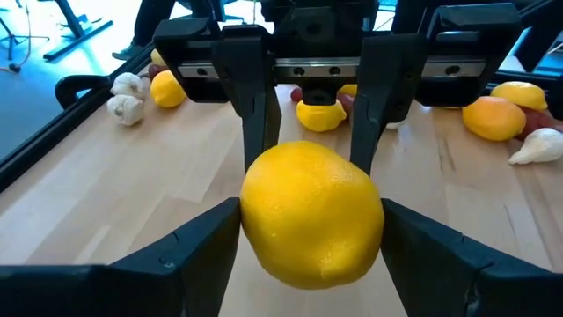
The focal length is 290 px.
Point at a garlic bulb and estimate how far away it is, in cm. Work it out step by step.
Pixel: (542, 146)
Edge pixels: (534, 131), (536, 161)
Span in the image = sqrt((536 - 534)**2 + (161 - 131)**2) = 30 px
Real span ~ 4.0 cm
Distance = focal length * real span / span in the image = 290 * 4.0 / 30 = 38.7 cm
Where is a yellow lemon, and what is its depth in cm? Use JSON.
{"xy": [521, 92], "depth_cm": 41.4}
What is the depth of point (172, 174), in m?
0.365
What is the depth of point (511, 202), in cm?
33.7
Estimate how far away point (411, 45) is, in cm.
12.5
